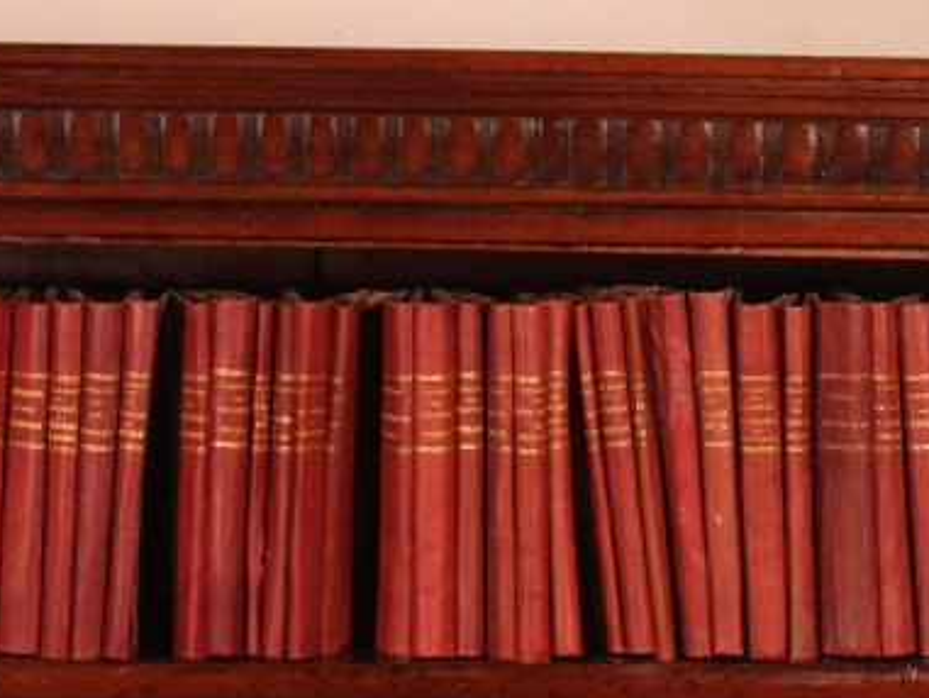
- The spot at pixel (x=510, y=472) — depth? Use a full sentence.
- The camera sees the spot at pixel (x=510, y=472) at a depth of 111.6 centimetres.
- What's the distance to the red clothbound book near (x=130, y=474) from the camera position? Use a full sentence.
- From the lens, the red clothbound book near (x=130, y=474) is about 111.1 centimetres away.
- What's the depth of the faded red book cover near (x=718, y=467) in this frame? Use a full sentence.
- Relative to the camera, the faded red book cover near (x=718, y=467) sits at a depth of 111.6 centimetres.
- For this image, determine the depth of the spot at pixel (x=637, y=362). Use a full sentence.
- The camera depth at the spot at pixel (x=637, y=362) is 112.5 centimetres.
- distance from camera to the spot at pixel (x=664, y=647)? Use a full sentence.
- Along the camera's viewing axis, the spot at pixel (x=664, y=647) is 111.5 centimetres out.
